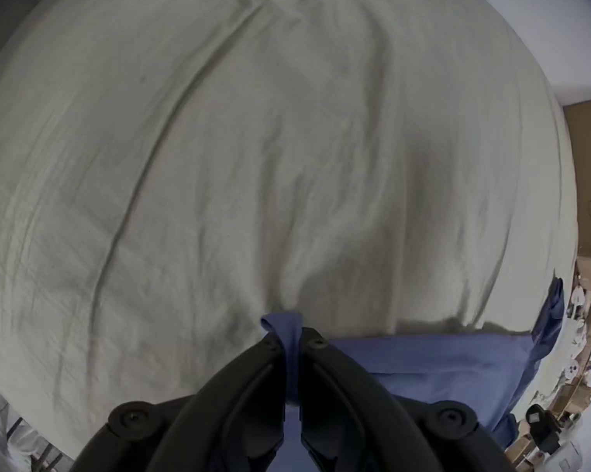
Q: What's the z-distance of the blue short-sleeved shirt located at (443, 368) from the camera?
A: Depth: 12.5 cm.
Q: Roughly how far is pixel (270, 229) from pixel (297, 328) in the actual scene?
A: approx 5.0 cm
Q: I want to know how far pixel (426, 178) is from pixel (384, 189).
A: Just about 3.5 cm.
